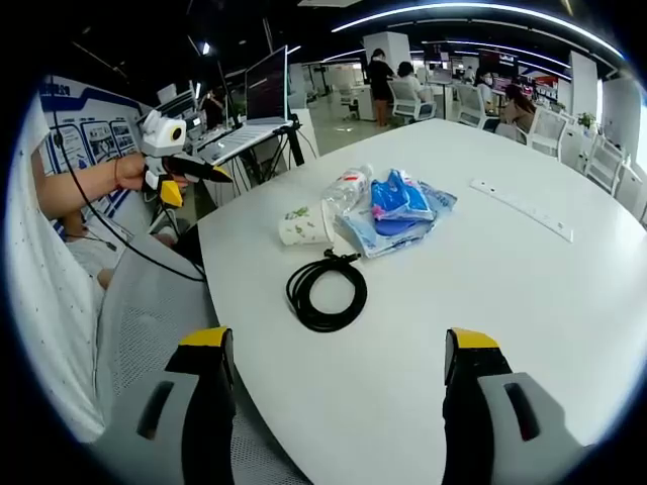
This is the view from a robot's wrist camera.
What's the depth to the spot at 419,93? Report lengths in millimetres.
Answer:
From the viewpoint of this photo, the spot at 419,93 is 2184 millimetres away.
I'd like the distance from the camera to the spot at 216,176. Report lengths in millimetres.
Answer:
The spot at 216,176 is at a depth of 346 millimetres.
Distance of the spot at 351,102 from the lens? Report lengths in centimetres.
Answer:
The estimated depth of the spot at 351,102 from the camera is 387.8 centimetres.
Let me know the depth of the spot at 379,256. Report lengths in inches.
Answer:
The distance from the camera to the spot at 379,256 is 12.6 inches.
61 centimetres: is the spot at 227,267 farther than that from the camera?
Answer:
no
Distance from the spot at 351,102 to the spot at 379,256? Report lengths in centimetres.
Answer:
The spot at 351,102 lies at a distance from the spot at 379,256 of about 457.1 centimetres.
